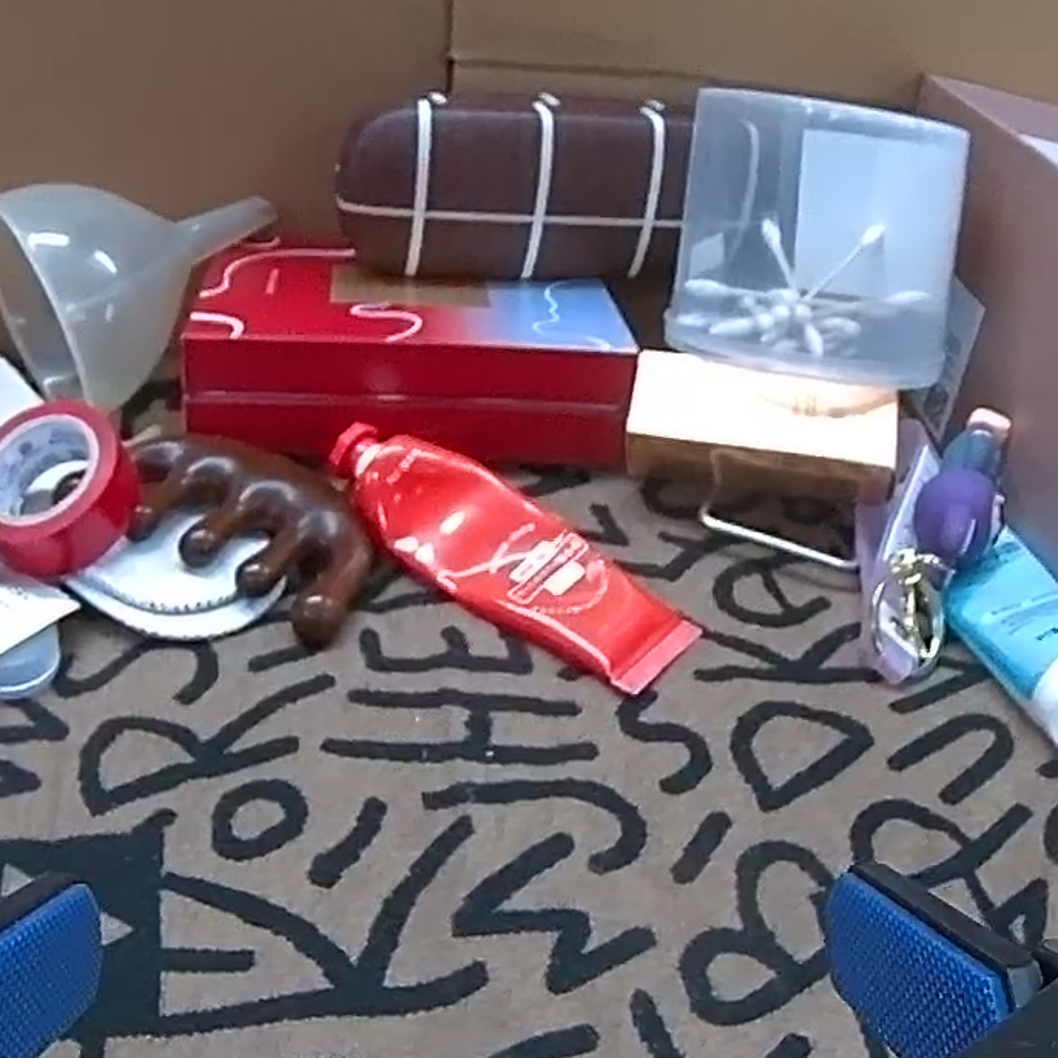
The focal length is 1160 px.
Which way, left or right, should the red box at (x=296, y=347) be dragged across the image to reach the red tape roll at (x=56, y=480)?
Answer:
Left.
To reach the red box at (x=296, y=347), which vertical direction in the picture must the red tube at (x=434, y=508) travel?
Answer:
Up.
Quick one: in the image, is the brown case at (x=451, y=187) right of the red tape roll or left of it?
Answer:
Right.
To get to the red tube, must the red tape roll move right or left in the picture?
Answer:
Right.
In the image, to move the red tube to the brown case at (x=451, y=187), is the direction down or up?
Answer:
Up.
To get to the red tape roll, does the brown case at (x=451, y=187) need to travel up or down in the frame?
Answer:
Down.
